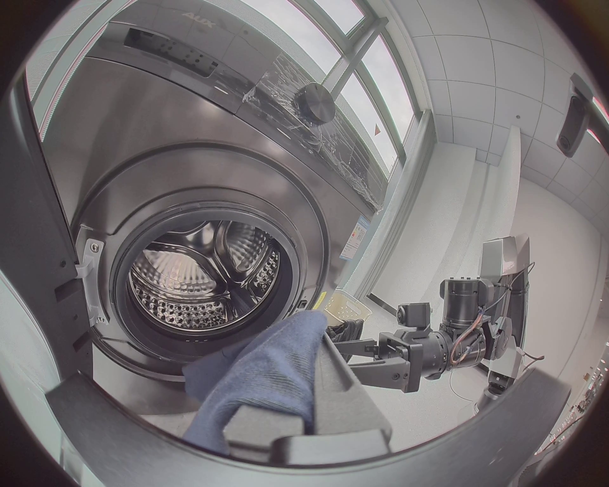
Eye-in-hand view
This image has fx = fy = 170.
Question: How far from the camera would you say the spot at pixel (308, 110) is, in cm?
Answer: 17.4

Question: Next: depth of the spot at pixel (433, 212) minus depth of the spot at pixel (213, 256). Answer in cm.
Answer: 150.6

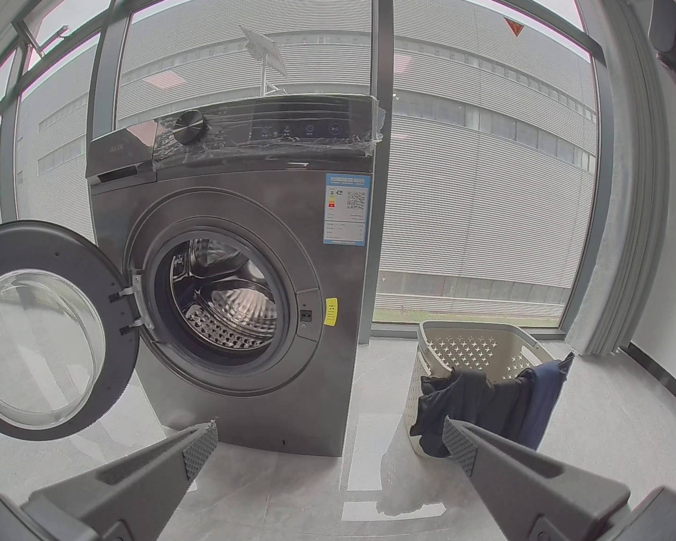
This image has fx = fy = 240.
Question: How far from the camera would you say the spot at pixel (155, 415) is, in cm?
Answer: 60.4

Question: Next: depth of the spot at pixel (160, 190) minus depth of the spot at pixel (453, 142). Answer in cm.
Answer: -68.8

